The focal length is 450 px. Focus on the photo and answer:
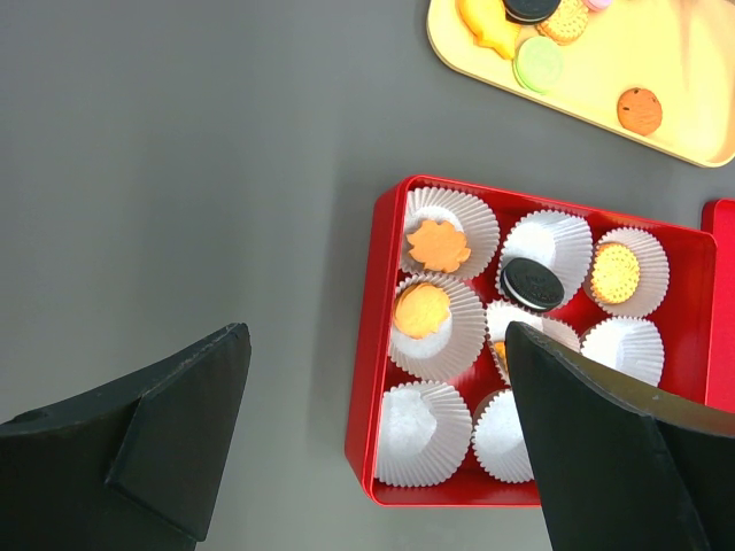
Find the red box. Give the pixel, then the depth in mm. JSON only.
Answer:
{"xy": [365, 379], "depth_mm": 286}

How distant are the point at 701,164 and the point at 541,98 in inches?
6.66

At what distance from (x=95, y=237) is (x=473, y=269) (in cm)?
24.5

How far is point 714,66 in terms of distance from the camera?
405mm

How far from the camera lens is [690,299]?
1.110 ft

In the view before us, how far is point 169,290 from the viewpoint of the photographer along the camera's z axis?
28.7cm

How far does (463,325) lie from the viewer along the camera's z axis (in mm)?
321

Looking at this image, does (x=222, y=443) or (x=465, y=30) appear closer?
(x=222, y=443)

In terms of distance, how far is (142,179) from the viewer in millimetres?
283

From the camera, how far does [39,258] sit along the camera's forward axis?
268 millimetres

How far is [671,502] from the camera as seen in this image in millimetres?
63

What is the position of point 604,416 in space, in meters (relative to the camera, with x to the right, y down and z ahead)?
(0.042, 0.026, 0.082)

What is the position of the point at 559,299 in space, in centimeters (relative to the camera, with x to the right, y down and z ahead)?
(13.5, 1.6, 32.4)

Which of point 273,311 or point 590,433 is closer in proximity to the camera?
point 590,433

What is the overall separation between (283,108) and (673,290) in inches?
12.96

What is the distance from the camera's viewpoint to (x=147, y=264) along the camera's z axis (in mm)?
284

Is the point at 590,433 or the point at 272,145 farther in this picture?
the point at 272,145

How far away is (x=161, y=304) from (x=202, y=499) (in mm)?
201
